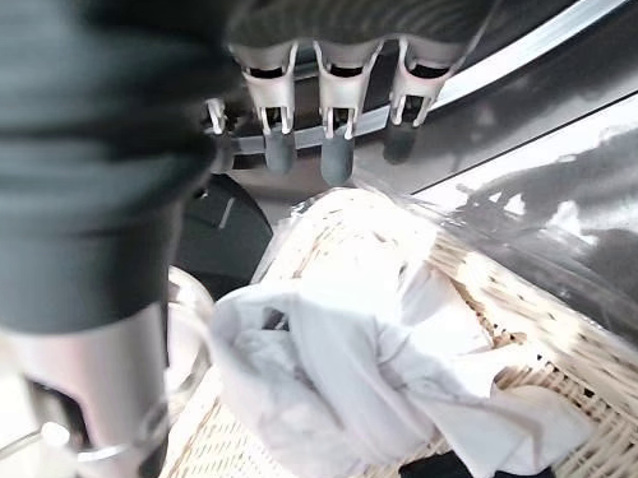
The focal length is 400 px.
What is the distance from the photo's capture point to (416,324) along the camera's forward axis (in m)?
0.216

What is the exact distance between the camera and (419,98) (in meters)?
0.144

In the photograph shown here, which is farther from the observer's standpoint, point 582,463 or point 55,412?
point 582,463

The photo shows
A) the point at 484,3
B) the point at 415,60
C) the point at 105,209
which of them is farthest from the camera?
the point at 415,60

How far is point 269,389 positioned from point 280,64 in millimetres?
171

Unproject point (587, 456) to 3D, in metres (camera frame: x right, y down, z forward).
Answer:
(0.134, 0.110, 0.207)

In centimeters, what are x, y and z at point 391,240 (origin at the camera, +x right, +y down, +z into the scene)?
(4.0, 0.1, 23.0)

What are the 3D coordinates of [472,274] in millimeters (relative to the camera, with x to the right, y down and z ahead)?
(75, 18, 205)

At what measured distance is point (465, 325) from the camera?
0.213 metres

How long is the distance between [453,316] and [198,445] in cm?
22.3

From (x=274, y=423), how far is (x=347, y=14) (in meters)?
0.212

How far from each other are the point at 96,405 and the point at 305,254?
0.204 meters

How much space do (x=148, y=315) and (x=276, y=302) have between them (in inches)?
7.07

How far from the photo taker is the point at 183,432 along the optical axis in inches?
11.36

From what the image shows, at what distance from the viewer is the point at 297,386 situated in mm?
226

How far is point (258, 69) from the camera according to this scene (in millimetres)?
124

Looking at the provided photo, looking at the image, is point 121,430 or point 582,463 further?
point 582,463

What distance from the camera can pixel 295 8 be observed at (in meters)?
0.069

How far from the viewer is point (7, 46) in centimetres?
4.0

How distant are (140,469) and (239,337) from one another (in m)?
0.165

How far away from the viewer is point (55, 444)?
6.6 centimetres

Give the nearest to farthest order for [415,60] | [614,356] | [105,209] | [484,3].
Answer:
[105,209] < [484,3] < [415,60] < [614,356]

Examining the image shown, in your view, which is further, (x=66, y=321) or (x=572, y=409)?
(x=572, y=409)
